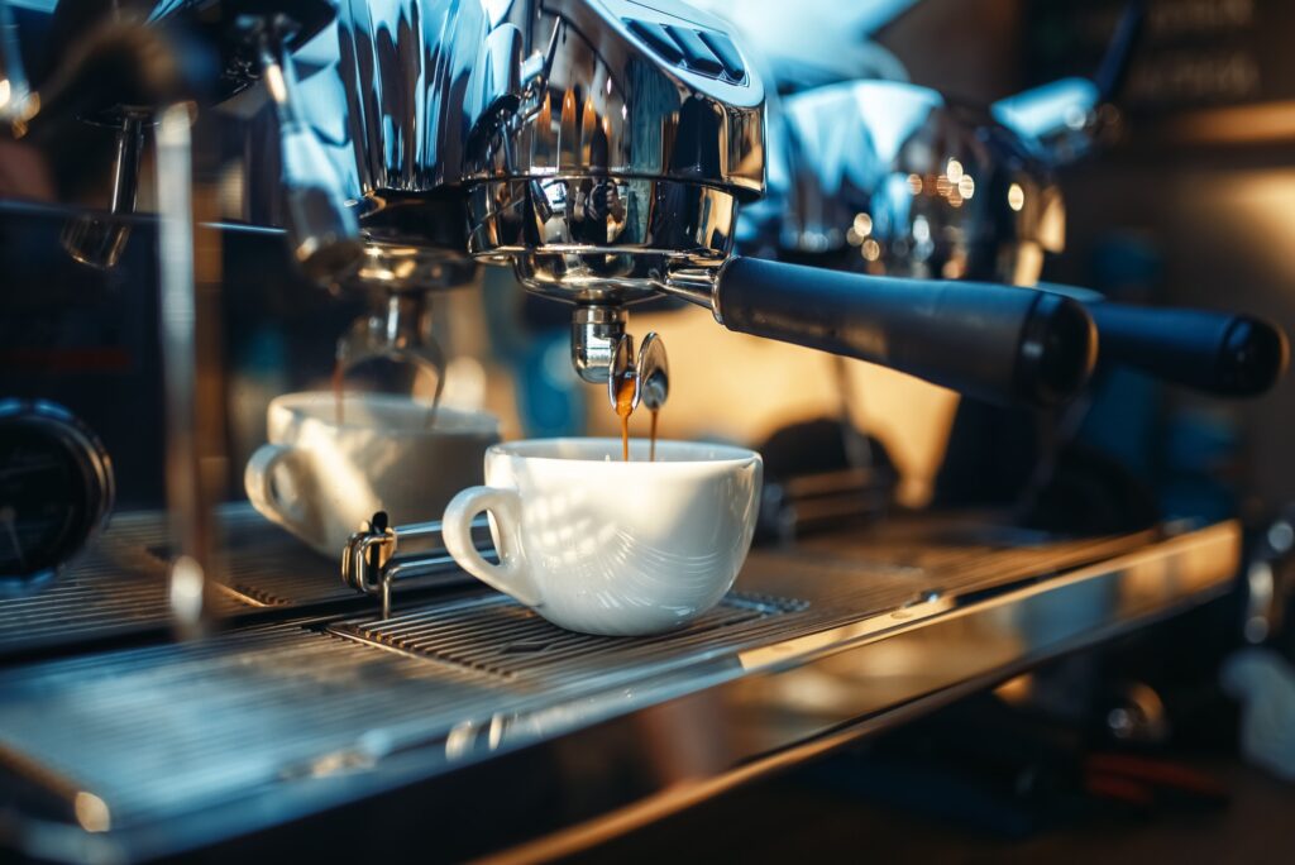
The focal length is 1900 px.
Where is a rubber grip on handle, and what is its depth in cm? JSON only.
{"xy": [918, 328], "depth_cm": 55.3}
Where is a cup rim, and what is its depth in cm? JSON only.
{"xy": [615, 444], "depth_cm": 69.6}
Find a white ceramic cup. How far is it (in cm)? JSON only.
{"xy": [611, 530], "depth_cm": 60.3}
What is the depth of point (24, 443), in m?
0.651
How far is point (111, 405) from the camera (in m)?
0.694
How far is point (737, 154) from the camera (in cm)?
61.2
